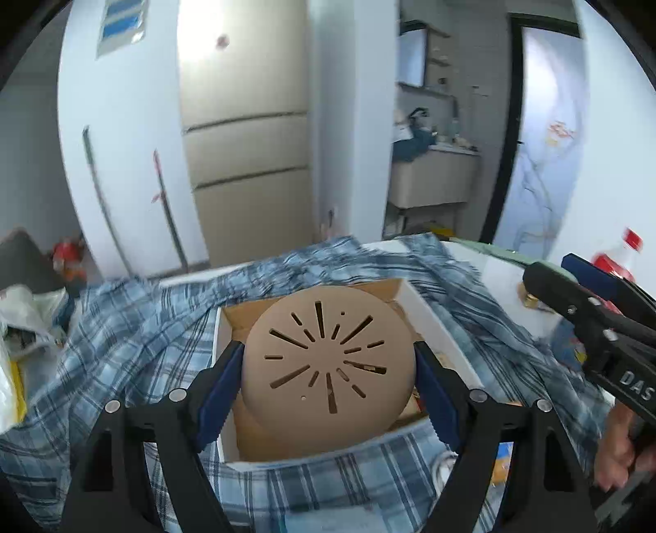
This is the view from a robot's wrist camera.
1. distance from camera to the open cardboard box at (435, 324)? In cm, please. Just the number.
27
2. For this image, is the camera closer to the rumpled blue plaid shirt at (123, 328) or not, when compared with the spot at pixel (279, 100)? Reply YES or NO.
YES
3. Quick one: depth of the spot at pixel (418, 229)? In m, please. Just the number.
2.13
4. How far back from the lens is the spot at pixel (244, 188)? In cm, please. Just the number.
98
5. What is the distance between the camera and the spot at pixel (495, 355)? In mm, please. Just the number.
259
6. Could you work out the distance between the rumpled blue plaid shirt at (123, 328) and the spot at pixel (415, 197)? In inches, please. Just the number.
62
